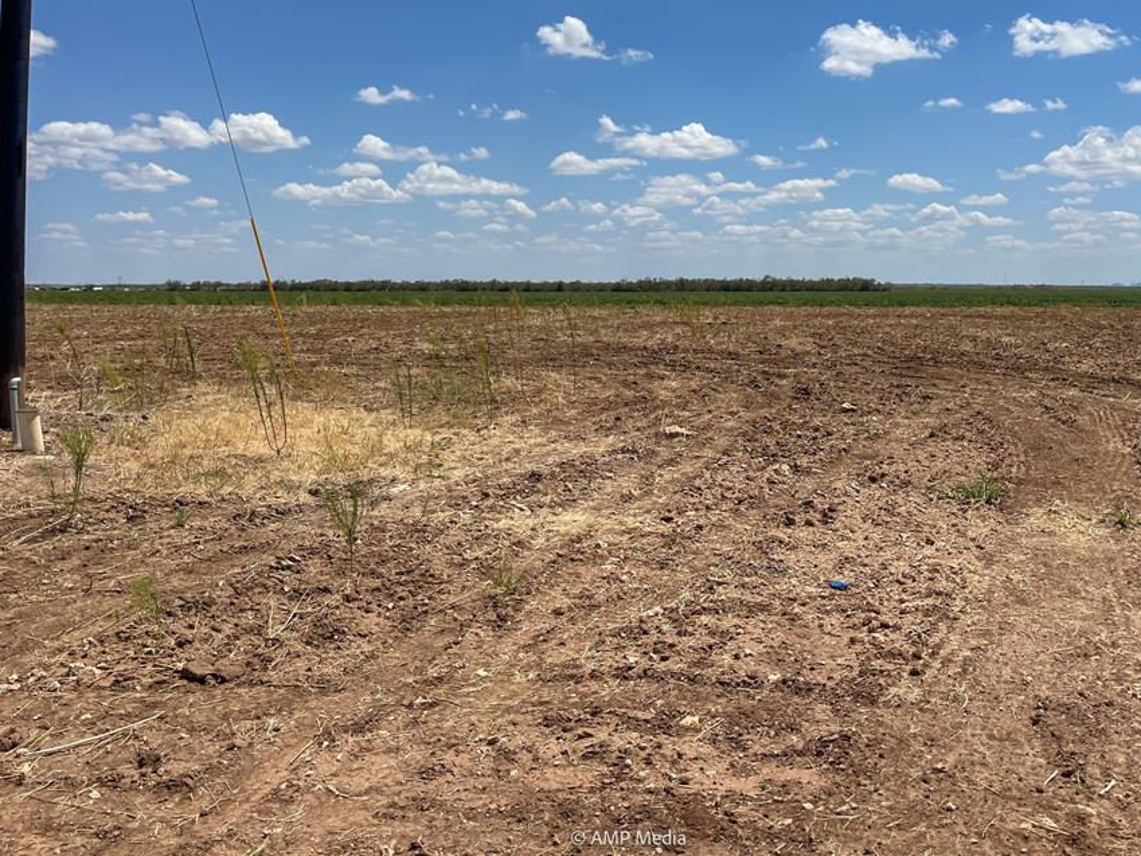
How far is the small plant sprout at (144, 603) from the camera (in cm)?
412.1
